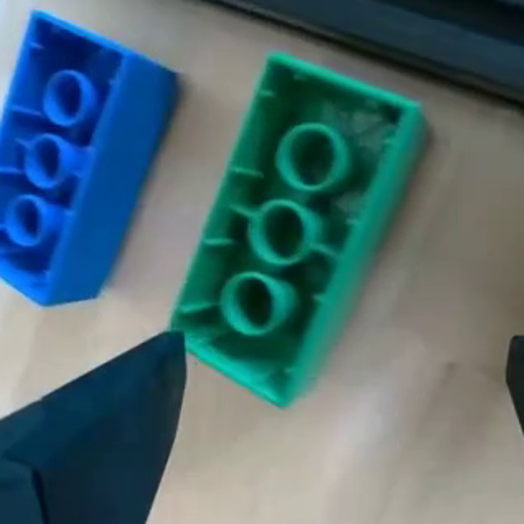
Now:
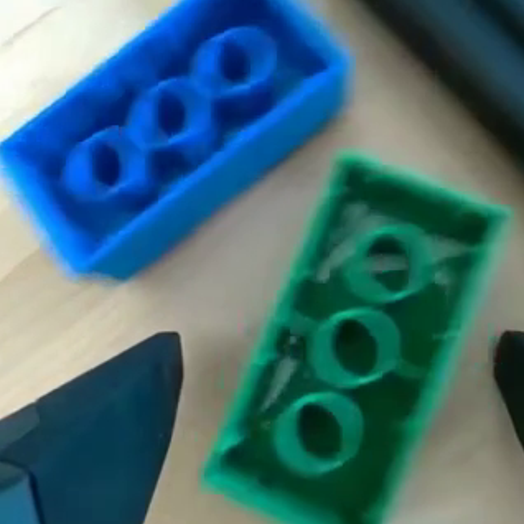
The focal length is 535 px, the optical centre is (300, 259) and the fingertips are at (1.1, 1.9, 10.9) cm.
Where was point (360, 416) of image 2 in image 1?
[290, 288]
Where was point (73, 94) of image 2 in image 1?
out of view
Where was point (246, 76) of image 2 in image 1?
[78, 106]
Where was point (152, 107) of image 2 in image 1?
[36, 158]
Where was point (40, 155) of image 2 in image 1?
out of view
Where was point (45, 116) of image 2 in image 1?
out of view
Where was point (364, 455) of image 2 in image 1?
[292, 321]
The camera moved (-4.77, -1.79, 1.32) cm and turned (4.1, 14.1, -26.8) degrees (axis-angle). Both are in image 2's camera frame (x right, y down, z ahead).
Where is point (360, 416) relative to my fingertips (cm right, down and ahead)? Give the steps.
In image 1: (290, 288)
Lens distortion: small
Corrected for the turn = (290, 288) rotated by (-4.1, -14.1, 26.8) degrees = (137, 288)
Disparity in x = 137 - 360 = -223 px
Pixels from centre = 137 - 300 = -163 px
Depth = (focal length * move right - pixels from centre * move ahead) / disparity = (535 * (-4.77) - (-163) * 1.32) / (-223) = (-2551.95 - (-215.16)) / (-223) = -2336.79 / (-223) = 10.5 cm
Right of the camera = (x - centre x) * depth / focal length = (360 - 300) * 10.5 / 535 = 1.2 cm
Down from the camera = (y - centre y) * depth / focal length = (416 - 259) * 10.5 / 535 = 3.1 cm
Offset = (right, down, depth) - fingertips = (1.2, 3.1, 10.5) - (1.1, 1.9, 10.9) = (0.1, 1.2, -0.4) cm
Between the fingers? maybe
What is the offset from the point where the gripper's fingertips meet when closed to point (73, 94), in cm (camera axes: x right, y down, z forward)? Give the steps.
In image 1: out of view, so can't triangulate
Depth by eye ~ 10.3 cm
Right of the camera = (x - centre x) * depth / focal length = (73 - 300) * 10.3 / 535 = -4.4 cm
Down from the camera = (y - centre y) * depth / focal length = (94 - 259) * 10.3 / 535 = -3.2 cm
Offset = (right, down, depth) - fingertips = (-4.4, -3.2, 10.3) - (1.1, 1.9, 10.9) = (-5.5, -5.1, -0.6) cm
Between the fingers? no
